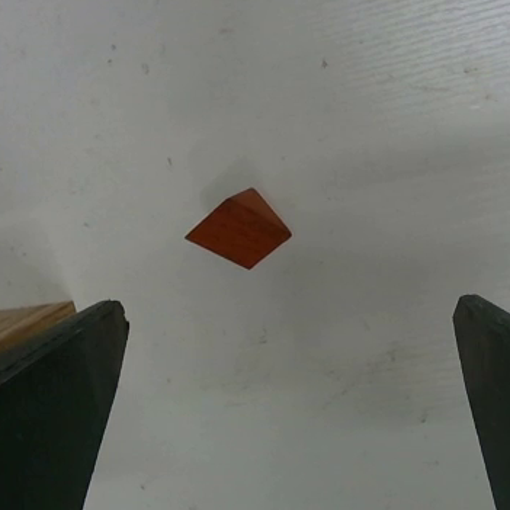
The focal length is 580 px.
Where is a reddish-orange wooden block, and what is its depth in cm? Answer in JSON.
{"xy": [243, 230], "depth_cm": 25.6}
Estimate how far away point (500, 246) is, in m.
0.24
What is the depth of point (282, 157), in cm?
25.9
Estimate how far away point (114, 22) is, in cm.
26.5
